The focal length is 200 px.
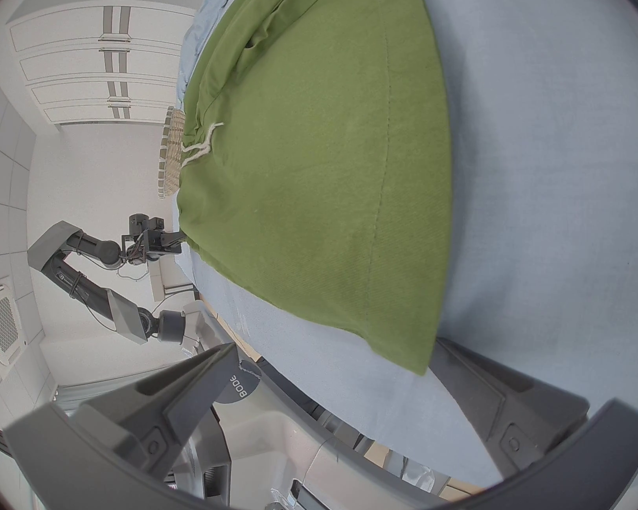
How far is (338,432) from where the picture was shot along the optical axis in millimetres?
216

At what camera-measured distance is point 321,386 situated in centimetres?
13.7

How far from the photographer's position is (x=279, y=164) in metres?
0.13

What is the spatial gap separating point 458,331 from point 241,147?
0.21 m

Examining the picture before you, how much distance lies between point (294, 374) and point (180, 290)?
12.668ft

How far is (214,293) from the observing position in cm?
33.9

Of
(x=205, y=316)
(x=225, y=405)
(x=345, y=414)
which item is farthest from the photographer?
(x=205, y=316)

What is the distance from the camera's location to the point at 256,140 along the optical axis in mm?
152

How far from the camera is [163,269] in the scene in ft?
9.32

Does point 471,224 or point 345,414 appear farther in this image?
point 345,414

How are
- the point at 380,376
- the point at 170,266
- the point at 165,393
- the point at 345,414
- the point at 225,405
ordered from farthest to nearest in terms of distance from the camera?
the point at 170,266 → the point at 225,405 → the point at 345,414 → the point at 380,376 → the point at 165,393

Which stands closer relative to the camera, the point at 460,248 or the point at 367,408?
the point at 460,248

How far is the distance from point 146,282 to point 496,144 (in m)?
3.84

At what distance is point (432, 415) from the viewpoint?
0.244ft

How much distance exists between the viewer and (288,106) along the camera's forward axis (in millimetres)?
118

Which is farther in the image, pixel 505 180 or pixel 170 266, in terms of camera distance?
pixel 170 266

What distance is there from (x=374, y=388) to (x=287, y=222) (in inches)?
4.26

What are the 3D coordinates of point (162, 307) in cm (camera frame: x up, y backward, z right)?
(-86.2, -279.5, -254.0)

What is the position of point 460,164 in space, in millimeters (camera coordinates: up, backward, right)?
(32, -58, 50)

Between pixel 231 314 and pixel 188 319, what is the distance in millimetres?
285

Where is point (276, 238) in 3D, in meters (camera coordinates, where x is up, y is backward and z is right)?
(0.010, -0.125, -0.027)

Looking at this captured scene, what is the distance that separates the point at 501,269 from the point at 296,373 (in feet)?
0.54

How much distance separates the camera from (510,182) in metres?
0.05
